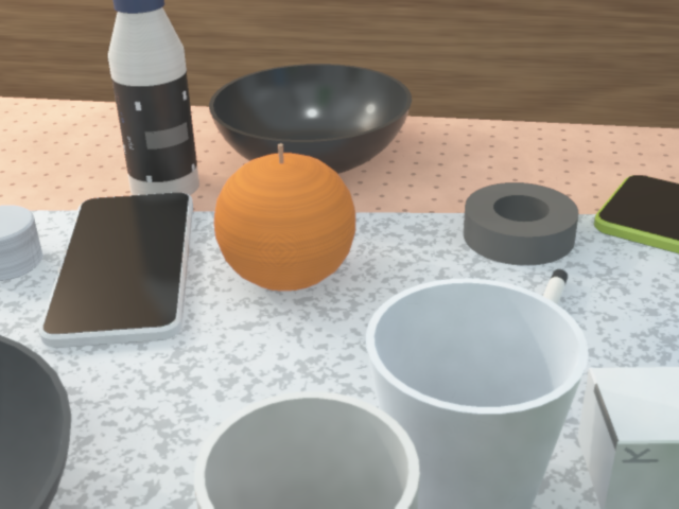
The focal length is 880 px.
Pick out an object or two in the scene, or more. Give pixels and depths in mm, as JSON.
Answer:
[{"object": "bowl", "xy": [312, 112], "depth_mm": 657}, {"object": "phone", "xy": [121, 273], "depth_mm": 486}, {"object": "cylinder", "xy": [0, 243], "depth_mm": 484}, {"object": "bottle", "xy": [153, 100], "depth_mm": 534}]

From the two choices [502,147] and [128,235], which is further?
[502,147]

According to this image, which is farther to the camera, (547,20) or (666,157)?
(547,20)

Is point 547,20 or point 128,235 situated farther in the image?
point 547,20

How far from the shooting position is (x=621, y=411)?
0.339m

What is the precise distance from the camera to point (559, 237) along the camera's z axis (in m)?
0.495

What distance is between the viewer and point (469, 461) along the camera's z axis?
0.304 m

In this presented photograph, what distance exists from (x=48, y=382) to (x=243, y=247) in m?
0.128

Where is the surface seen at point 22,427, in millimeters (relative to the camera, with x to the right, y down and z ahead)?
(-131, 72, 363)

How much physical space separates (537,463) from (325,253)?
172 mm

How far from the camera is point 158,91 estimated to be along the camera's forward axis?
1.748 ft

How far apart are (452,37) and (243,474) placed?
2.081ft

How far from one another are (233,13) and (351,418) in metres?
0.659

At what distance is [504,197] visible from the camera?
529 millimetres

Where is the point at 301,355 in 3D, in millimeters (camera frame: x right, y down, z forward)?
(-19, 50, 435)

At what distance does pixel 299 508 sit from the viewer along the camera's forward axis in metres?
0.309

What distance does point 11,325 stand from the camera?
46.1 cm

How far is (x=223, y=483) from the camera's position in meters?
0.278
